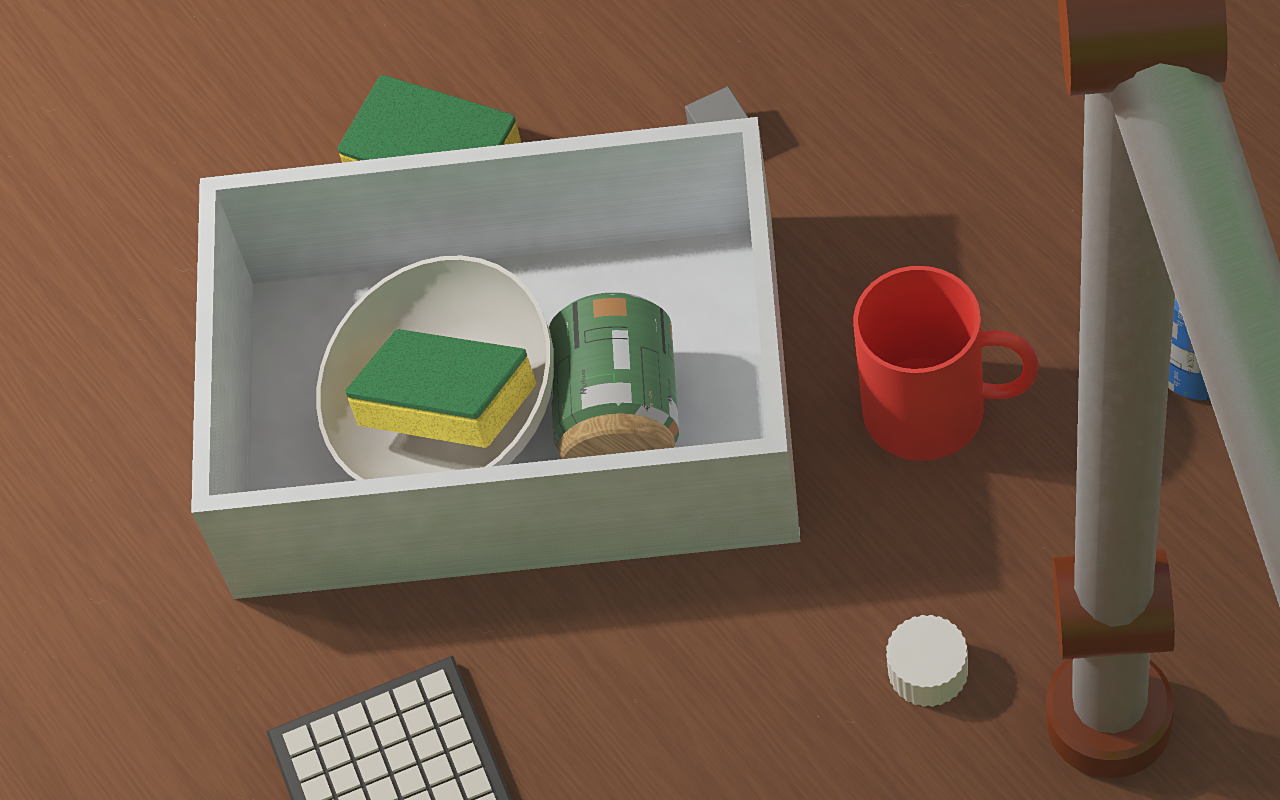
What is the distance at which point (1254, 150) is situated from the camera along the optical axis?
2.180 meters

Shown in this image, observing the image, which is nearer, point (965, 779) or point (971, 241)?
point (965, 779)

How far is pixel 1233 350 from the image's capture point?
1316mm

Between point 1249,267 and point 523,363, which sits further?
point 523,363

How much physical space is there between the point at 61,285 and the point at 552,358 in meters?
0.402

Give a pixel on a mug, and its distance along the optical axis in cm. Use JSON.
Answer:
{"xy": [920, 337], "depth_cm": 209.7}

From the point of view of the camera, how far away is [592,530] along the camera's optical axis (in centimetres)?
203.3

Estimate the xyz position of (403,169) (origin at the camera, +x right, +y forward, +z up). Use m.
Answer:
(-0.159, 2.106, 0.155)

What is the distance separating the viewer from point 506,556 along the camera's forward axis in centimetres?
205.7

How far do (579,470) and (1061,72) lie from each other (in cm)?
51.1

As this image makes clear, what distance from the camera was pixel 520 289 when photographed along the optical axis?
6.839 ft

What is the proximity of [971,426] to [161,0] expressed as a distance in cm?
72.3

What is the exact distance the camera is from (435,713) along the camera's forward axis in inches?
79.06

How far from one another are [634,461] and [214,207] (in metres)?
0.358

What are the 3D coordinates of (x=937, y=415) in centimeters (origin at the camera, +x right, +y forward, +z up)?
(19.3, 203.4, -1.0)

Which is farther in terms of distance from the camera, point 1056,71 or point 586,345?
point 1056,71

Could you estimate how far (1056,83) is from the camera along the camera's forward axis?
2228 millimetres

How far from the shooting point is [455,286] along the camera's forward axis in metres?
2.128

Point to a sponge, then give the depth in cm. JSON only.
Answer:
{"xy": [441, 387], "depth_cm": 206.5}
